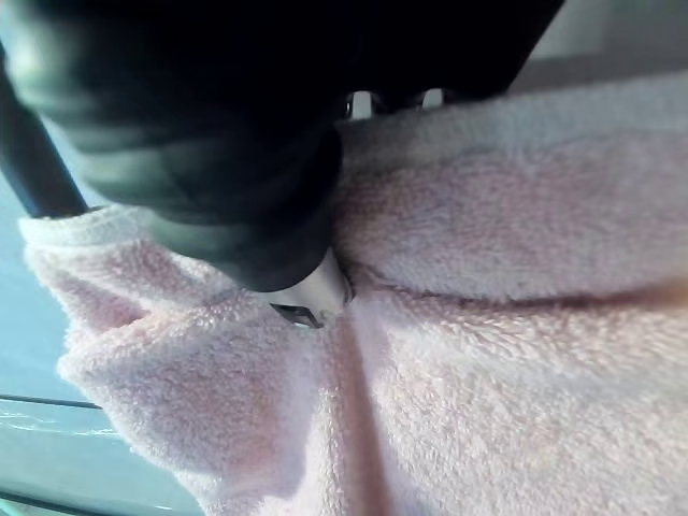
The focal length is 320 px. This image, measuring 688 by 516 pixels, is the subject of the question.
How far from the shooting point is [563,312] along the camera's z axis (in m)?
0.090

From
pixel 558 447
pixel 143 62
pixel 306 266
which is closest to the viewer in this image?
pixel 143 62

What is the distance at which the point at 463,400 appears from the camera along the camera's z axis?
9.9cm

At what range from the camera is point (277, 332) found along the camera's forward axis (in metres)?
0.099

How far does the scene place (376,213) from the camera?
0.088 metres

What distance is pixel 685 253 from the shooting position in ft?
0.274

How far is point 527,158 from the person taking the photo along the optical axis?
0.256 feet

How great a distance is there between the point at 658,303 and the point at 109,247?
0.486ft

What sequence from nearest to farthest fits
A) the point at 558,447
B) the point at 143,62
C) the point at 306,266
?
1. the point at 143,62
2. the point at 306,266
3. the point at 558,447

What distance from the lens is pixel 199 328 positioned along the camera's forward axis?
9.3cm

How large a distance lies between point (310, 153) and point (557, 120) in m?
0.059

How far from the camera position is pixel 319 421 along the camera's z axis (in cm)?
11.6

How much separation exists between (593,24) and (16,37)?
0.418 feet

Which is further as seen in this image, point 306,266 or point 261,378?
point 261,378

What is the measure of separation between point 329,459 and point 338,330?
5.4 centimetres

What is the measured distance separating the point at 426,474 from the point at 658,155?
0.114 meters

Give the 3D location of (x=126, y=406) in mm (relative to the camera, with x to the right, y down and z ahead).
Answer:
(-68, 45, 106)

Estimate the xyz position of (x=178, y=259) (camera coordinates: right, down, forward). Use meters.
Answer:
(-0.039, -0.003, 0.082)

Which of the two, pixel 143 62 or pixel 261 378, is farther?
pixel 261 378

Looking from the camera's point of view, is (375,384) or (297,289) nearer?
(297,289)

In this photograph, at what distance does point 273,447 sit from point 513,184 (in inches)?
4.77

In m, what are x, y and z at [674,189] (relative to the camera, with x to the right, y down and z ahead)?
(0.081, -0.019, 0.075)

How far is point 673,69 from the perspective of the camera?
0.290 ft
